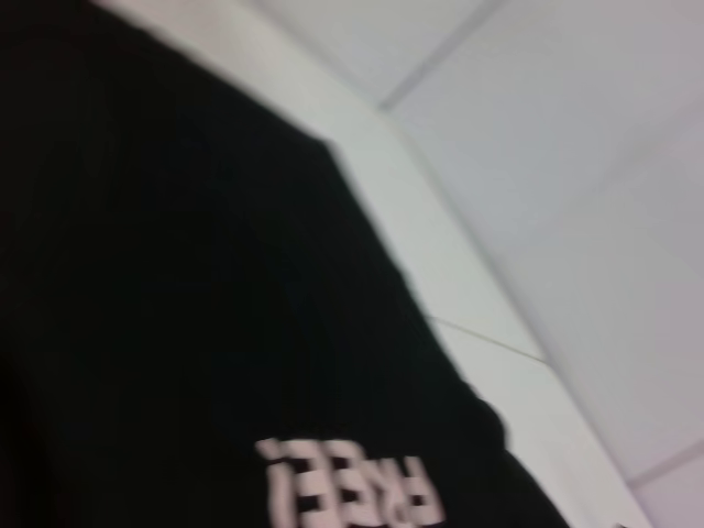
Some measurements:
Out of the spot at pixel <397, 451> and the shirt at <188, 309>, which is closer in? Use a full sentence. Between the spot at pixel <397, 451> and the shirt at <188, 309>, the lens is nearest to the shirt at <188, 309>.
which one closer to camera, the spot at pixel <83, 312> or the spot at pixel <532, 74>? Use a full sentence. Between the spot at pixel <83, 312> and the spot at pixel <532, 74>, the one that comes first in depth is the spot at pixel <83, 312>.
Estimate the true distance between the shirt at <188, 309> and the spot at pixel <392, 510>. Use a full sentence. The estimated distance from the spot at pixel <392, 510> to the shirt at <188, 309> is 17.0 cm.
